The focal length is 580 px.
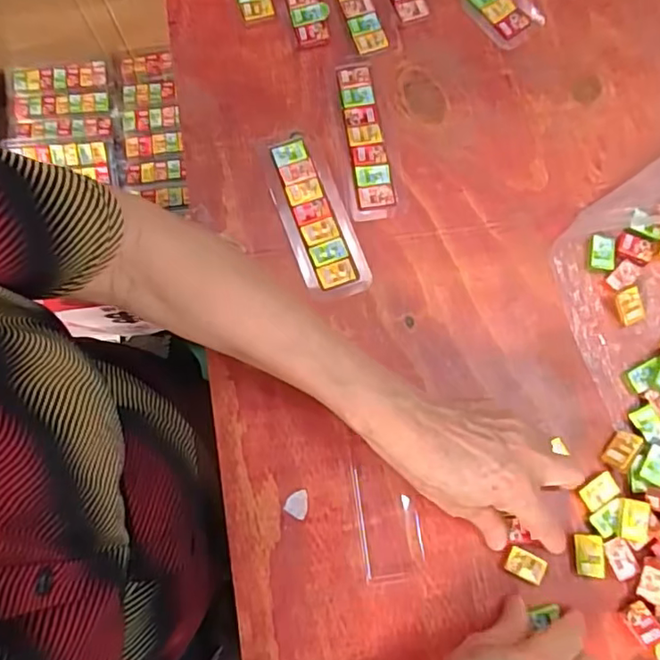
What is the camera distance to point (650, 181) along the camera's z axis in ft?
1.32

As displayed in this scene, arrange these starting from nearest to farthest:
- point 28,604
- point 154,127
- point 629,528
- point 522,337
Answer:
point 28,604 < point 629,528 < point 522,337 < point 154,127

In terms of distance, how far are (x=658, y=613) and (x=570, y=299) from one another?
8.40 inches

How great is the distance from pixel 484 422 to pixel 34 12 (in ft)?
2.34

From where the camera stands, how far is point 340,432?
1.308 feet

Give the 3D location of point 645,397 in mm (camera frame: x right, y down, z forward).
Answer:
(220, 47, 400)

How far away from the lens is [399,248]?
429 millimetres

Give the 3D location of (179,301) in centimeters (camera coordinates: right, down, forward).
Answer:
(-8.8, -1.6, 33.7)

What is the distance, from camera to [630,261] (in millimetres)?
423

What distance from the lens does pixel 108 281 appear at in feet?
1.09

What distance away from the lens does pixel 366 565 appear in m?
0.38

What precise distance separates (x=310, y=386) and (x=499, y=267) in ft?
0.60

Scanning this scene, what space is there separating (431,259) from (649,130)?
206 mm

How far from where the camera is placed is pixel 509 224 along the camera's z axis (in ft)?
1.43

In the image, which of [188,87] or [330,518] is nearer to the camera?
[330,518]

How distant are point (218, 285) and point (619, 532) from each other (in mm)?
302

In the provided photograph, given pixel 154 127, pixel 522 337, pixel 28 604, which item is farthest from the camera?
pixel 154 127

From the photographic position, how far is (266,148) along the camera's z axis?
0.44 meters

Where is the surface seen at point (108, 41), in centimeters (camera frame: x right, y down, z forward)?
(-28.8, -37.5, 74.7)

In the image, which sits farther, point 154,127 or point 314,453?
point 154,127

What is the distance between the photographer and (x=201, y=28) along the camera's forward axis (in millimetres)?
473

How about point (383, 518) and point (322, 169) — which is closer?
point (383, 518)

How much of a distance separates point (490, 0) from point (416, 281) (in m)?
0.25
